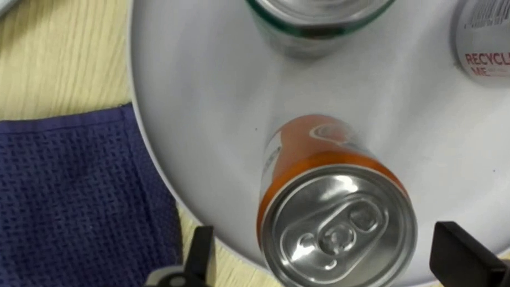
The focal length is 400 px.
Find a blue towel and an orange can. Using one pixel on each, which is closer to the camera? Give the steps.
Blue towel: pixel (34, 216), depth: about 21.1 cm
Orange can: pixel (336, 217), depth: about 14.0 cm
Compare the depths: 14.0 < 21.1
Answer: orange can
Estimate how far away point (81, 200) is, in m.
0.226
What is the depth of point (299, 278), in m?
0.148
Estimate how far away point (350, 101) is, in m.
0.228
